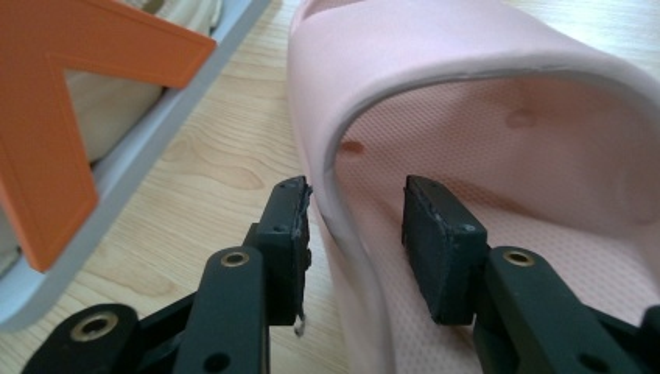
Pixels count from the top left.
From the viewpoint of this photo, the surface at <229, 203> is 16.1cm away.
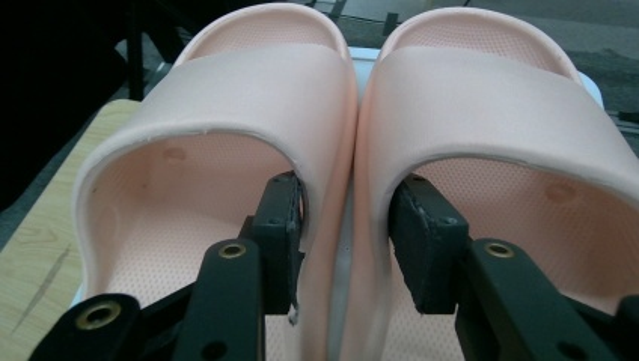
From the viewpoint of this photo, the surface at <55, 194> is 38.8cm away.
